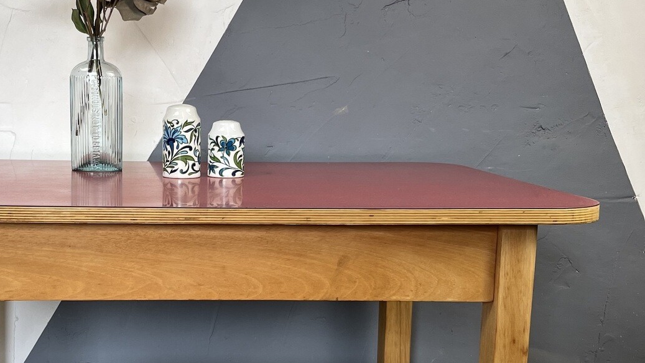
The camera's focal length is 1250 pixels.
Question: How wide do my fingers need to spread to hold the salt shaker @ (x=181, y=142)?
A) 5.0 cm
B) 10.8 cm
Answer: A

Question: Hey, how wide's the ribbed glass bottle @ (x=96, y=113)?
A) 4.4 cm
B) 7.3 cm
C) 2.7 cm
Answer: B

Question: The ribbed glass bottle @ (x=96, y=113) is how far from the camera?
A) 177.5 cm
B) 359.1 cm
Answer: A

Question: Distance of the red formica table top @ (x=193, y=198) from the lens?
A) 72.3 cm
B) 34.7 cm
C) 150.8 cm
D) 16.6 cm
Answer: C

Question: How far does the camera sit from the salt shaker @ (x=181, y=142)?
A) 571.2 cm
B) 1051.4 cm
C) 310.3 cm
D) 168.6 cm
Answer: D

